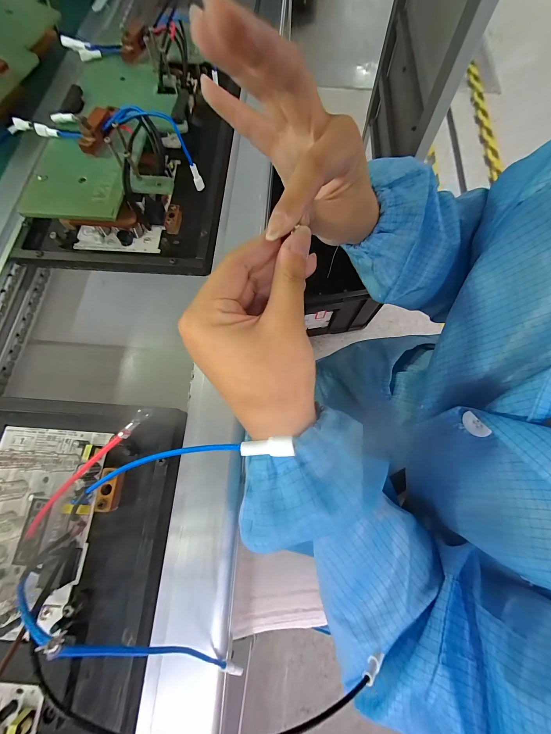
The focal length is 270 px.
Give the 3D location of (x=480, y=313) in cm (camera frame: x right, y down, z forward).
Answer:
(15.9, -4.1, 20.9)

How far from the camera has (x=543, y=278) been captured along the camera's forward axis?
0.175 meters

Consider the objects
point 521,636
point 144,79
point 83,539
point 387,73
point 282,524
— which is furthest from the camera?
point 387,73

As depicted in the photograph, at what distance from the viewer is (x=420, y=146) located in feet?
2.330

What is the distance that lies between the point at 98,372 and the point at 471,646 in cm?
42.7

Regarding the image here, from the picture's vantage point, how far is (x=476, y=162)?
148.2cm

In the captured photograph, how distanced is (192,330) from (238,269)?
1.59 inches

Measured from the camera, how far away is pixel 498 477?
182 mm

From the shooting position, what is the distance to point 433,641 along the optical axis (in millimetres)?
162

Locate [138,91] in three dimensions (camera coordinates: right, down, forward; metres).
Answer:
(-0.152, -0.305, 0.300)

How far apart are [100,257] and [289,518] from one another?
0.951ft

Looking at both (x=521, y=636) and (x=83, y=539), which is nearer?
(x=521, y=636)

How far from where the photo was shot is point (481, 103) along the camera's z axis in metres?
1.642

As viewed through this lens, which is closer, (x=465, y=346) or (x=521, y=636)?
(x=521, y=636)

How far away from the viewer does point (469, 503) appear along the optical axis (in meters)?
0.190

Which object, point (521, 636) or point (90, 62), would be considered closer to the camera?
point (521, 636)

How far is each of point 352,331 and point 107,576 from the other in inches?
41.02

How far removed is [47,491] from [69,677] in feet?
0.384

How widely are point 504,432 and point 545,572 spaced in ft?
0.242

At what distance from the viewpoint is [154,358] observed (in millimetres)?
340

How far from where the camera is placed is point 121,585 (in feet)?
0.625

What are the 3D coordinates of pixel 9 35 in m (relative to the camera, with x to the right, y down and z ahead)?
(-0.309, -0.385, 0.314)

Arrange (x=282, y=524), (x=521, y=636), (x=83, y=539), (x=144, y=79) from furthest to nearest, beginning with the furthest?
1. (x=144, y=79)
2. (x=83, y=539)
3. (x=521, y=636)
4. (x=282, y=524)
